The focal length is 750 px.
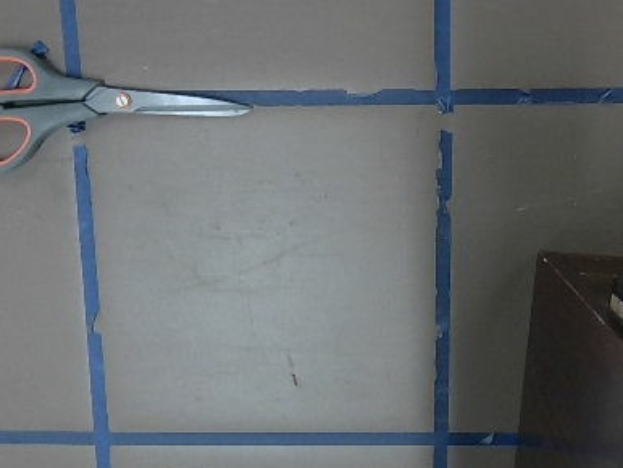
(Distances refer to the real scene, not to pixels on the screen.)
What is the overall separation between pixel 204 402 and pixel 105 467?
0.087 meters

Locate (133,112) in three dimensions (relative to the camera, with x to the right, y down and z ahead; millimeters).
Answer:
(-115, -79, 495)

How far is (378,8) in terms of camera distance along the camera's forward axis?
0.468m

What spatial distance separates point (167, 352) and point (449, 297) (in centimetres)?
19.7

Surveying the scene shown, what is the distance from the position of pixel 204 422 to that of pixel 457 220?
0.741 feet

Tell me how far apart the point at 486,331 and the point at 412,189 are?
0.362 ft

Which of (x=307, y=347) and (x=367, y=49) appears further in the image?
(x=307, y=347)

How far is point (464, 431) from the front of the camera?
0.518 m

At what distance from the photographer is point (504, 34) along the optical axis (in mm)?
465

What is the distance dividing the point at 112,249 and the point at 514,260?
270 mm

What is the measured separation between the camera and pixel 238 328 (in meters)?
0.518

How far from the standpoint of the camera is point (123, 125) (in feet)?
1.641

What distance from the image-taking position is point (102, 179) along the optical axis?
0.509m

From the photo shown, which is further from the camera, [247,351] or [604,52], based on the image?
[247,351]

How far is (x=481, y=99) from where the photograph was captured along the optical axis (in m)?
0.473

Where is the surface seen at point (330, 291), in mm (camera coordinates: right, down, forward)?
(13, 39, 507)

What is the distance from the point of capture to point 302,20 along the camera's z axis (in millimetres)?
475

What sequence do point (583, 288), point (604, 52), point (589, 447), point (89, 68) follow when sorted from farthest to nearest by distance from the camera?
point (89, 68) > point (604, 52) > point (583, 288) > point (589, 447)

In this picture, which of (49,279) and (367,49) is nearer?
(367,49)

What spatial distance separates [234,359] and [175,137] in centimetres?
15.5

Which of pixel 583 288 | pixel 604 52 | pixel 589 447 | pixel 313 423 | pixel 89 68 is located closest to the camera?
pixel 589 447

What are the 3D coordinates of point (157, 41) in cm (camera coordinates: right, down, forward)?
(-9.8, -12.4, 48.7)

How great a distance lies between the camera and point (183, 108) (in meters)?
0.491
